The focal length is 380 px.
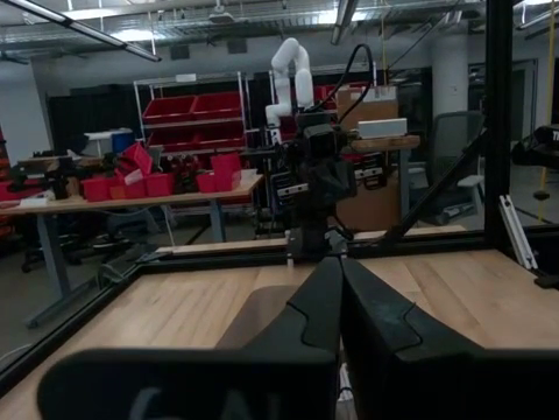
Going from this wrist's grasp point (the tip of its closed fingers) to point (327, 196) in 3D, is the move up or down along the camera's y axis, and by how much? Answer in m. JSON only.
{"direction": "up", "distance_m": 0.041}

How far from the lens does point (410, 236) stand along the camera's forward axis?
31.50 inches

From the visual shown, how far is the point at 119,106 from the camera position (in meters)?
4.795

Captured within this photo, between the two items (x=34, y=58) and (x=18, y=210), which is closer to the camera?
(x=18, y=210)

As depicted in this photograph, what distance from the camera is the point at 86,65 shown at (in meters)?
5.004

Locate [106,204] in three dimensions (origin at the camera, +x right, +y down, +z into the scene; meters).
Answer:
(-0.993, -0.029, 2.257)

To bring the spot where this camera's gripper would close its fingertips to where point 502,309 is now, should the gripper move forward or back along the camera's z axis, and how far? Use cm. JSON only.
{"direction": "forward", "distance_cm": 39.0}

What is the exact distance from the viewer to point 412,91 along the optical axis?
478.2 cm

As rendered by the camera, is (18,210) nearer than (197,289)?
No

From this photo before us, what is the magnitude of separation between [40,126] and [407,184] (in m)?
4.592

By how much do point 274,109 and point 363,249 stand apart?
5.730 ft

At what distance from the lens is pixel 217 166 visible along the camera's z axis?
2.216 meters

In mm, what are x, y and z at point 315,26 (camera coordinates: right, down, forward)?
(463, -2358, 4835)

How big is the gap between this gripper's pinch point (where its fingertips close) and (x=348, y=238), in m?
0.702

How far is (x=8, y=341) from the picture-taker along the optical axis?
8.353 feet

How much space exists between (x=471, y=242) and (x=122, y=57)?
5.268m

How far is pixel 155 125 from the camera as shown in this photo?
4486mm

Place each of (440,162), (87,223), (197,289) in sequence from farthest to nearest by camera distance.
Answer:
(87,223)
(440,162)
(197,289)

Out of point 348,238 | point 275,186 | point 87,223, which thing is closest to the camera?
point 275,186

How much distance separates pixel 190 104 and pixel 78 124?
1.491 m

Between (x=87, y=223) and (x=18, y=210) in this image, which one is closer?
(x=18, y=210)

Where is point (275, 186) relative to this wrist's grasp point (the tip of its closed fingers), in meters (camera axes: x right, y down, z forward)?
(-0.024, -0.057, 0.484)

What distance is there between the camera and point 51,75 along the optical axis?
16.408 ft

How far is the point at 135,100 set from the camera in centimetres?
475.7

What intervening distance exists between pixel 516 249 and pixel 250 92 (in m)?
4.139

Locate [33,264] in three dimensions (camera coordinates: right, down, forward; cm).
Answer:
(-243.9, 54.1, 392.5)

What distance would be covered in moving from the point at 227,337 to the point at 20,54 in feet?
18.811
